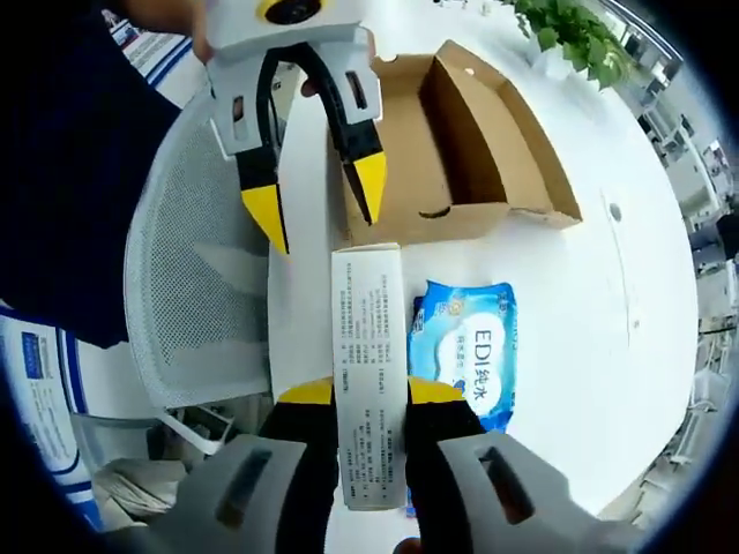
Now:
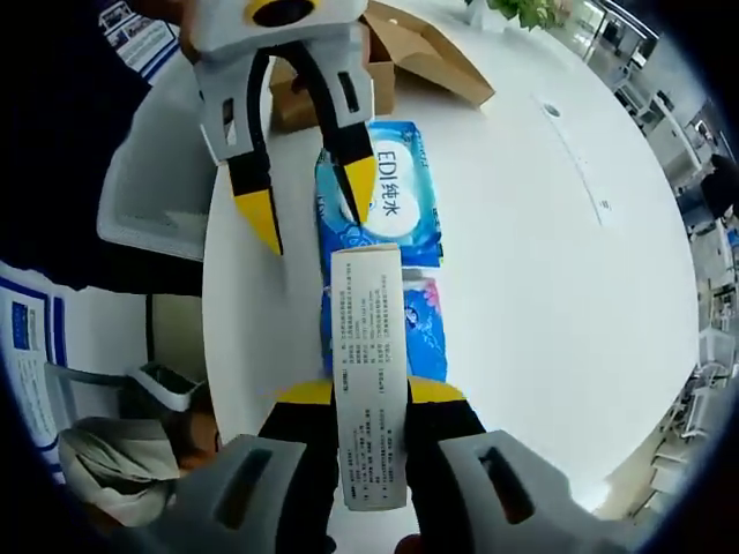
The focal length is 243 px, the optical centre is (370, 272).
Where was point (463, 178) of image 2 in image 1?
[536, 332]
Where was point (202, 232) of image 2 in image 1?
[264, 362]
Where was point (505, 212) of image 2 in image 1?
[559, 363]
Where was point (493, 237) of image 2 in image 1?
[545, 387]
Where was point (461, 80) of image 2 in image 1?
[563, 220]
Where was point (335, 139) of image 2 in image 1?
moved
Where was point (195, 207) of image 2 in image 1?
[250, 333]
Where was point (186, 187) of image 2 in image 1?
[234, 309]
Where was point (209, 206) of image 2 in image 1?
[265, 327]
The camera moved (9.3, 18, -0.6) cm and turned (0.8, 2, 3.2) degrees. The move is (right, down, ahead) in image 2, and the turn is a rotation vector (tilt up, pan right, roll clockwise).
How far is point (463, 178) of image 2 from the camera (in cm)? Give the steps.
Same point in image 1: (536, 332)
Lens distortion: too large to triangulate
Estimated depth: about 26.0 cm
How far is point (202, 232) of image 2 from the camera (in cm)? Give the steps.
Same point in image 1: (264, 362)
Lens distortion: too large to triangulate
Estimated depth: about 27.1 cm
